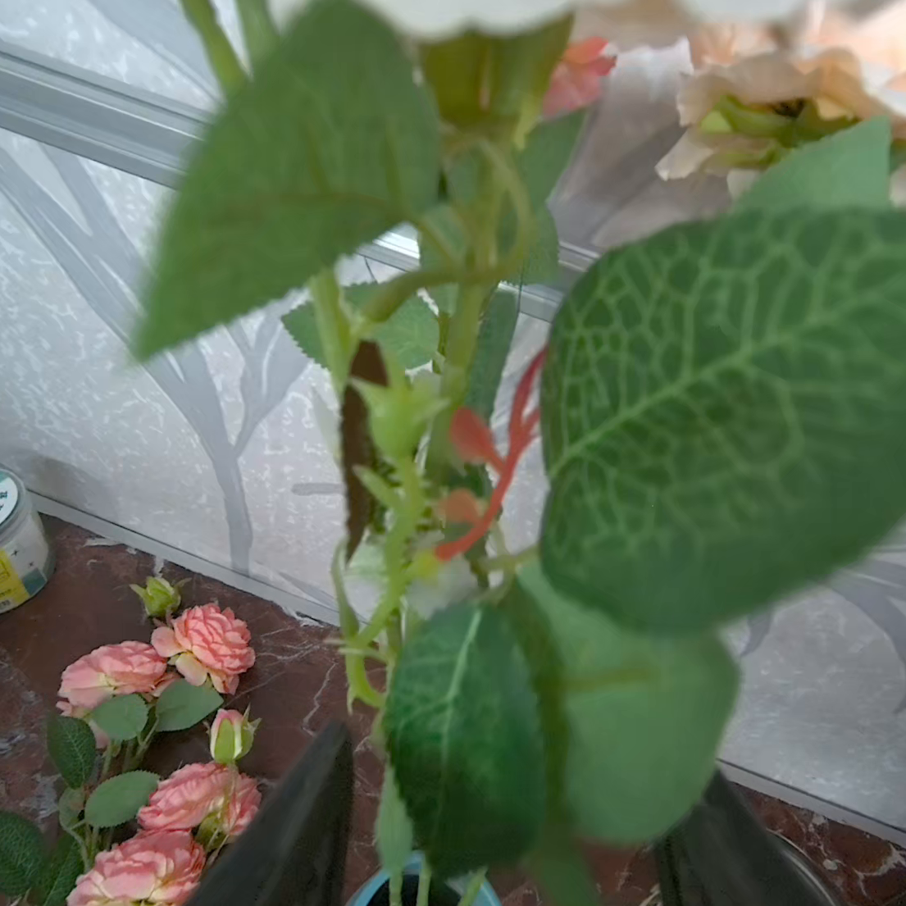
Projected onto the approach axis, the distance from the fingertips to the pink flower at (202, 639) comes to 25.2 cm.
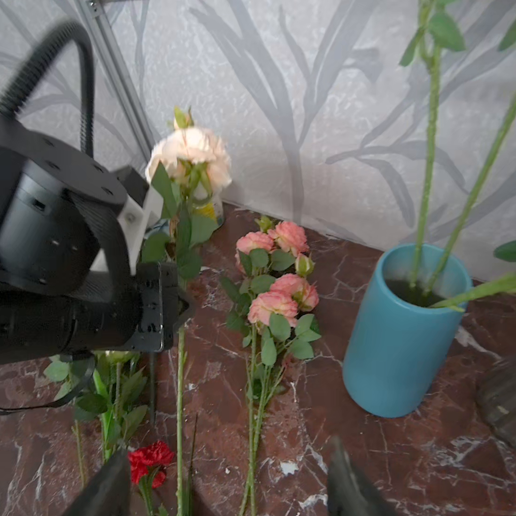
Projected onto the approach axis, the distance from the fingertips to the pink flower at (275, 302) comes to 34.4 cm.
